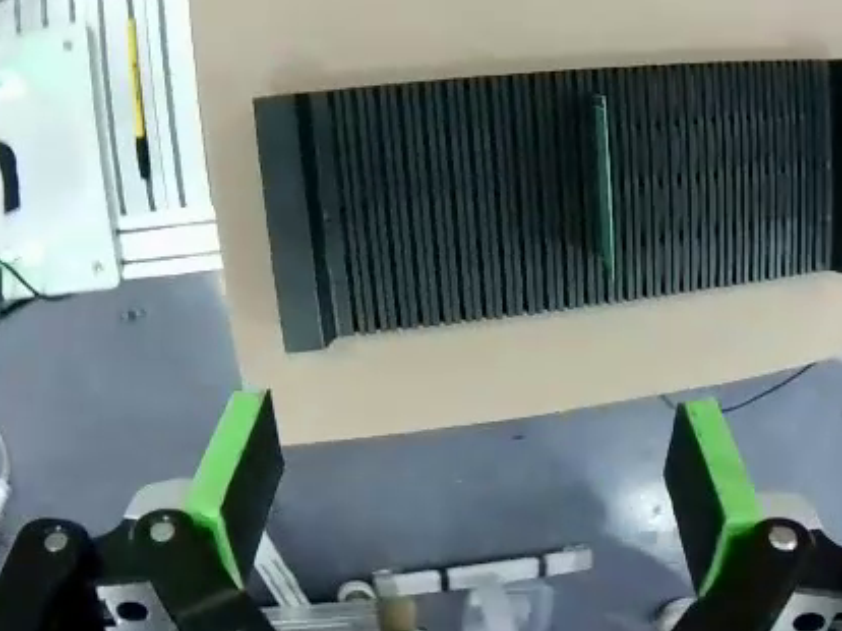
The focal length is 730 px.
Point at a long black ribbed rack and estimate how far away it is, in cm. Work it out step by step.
Pixel: (517, 194)
Opposite edges: (562, 71), (586, 304)
Size in pixels = √((586 − 562)² + (304 − 71)²) = 234 px
Real size ≈ 17.6 cm
Distance from the camera = focal length × real size ÷ size in pixels = 730 × 17.6 ÷ 234 = 54.9 cm
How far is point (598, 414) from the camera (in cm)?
157.7
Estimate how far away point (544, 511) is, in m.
1.604
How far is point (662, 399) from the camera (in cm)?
159.5
